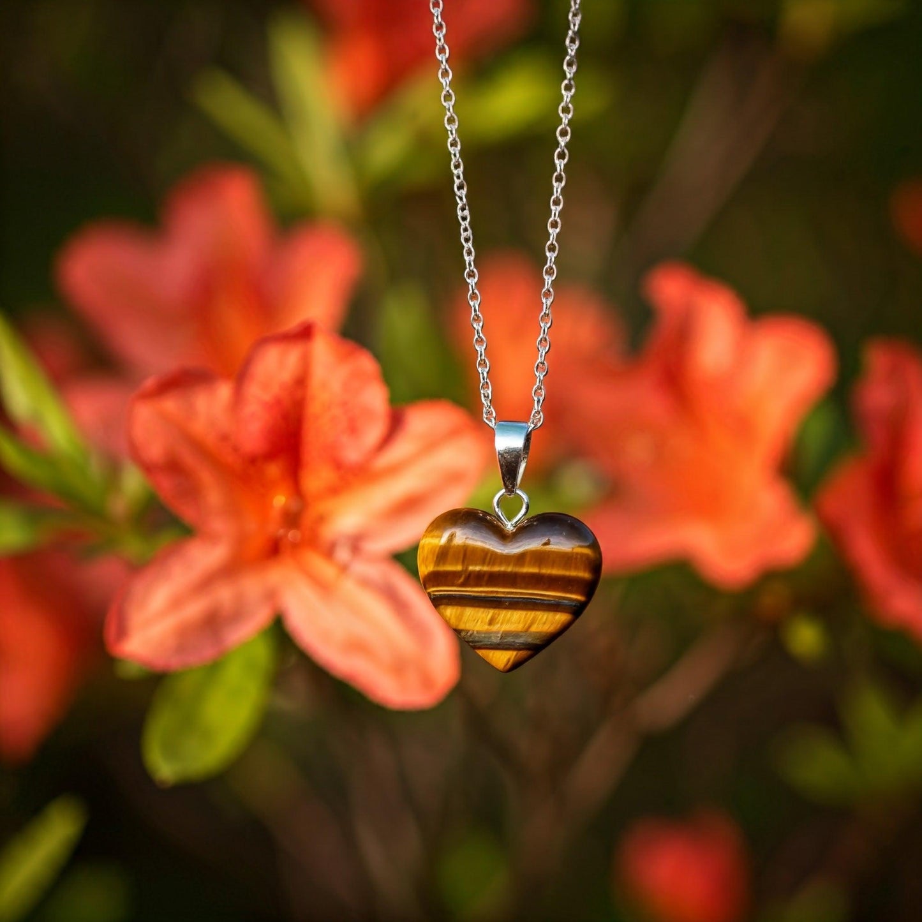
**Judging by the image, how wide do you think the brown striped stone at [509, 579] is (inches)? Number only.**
0.8

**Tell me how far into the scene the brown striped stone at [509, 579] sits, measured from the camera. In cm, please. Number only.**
18.5

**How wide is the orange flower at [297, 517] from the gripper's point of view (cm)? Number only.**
4.6

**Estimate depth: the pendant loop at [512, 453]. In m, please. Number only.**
0.195

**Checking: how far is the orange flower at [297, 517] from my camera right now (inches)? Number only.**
7.6

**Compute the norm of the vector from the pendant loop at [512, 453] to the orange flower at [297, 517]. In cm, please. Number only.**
2.7

